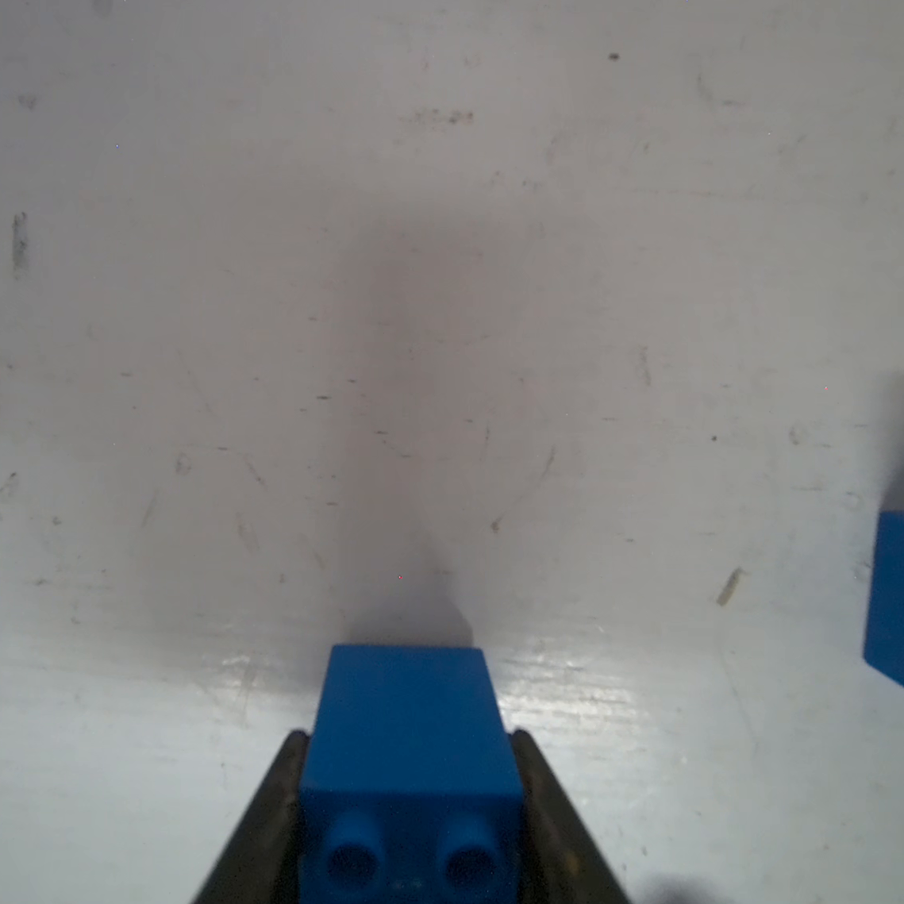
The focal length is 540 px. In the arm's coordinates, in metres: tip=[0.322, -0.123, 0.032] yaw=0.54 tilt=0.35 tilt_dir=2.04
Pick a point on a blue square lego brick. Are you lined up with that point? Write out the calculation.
Blue square lego brick: at (411, 794)
Going straight down, the gripper lands at: (405, 754)
Error right in the image ≈ 0.000 m
Error up in the image ≈ 0.009 m, after correcting for the viewing angle (in raw pixels, the point is below the landing spot)
Image right, in the arm's axes = (cos(yaw), sin(yaw)) = (cos(0.54), sin(0.54)) = (0.858, 0.514)
Image up, in the arm's axes = (-sin(yaw), cos(yaw)) = (-0.514, 0.858)
Move = error right × image right + error up × image up = 0.000 × (0.858, 0.514) + 0.009 × (-0.514, 0.858) = (-0.005, 0.008) m
Goal = tip + move = (0.322, -0.123) + (-0.005, 0.008) = (0.317, -0.115) m
Distance to move = √((-0.005)² + 0.008²) = 0.009 m
Lined up (within 0.02 m)? 0.009 < 0.02, so yes
